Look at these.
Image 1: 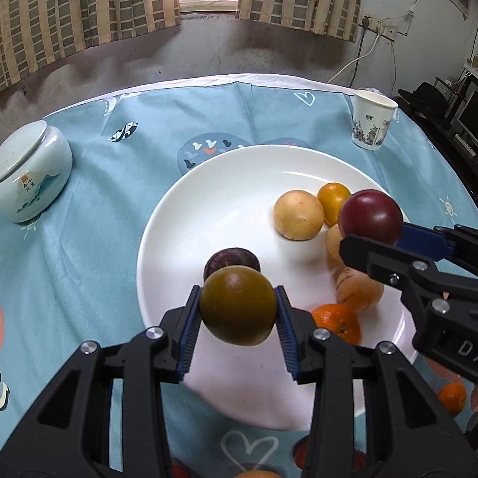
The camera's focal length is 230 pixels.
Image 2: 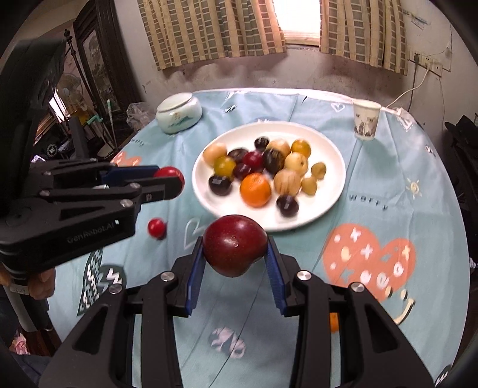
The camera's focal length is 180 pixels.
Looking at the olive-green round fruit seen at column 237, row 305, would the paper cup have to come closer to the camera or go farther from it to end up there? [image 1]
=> Closer.
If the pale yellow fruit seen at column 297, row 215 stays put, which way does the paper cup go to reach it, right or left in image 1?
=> Left.
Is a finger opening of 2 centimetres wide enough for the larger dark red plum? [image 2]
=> No.
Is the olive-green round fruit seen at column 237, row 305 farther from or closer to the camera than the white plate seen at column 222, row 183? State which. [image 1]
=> Closer.
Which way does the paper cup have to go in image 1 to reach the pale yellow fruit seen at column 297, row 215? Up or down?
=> Down.
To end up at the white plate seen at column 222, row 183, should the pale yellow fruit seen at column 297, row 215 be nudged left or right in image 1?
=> Left.
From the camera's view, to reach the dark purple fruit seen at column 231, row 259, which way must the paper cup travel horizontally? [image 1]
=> Left.
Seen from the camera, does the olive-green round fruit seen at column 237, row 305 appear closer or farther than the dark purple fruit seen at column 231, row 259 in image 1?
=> Closer.
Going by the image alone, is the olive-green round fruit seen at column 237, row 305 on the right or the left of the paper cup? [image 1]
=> Left.
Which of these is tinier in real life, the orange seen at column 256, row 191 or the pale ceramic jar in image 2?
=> The orange.
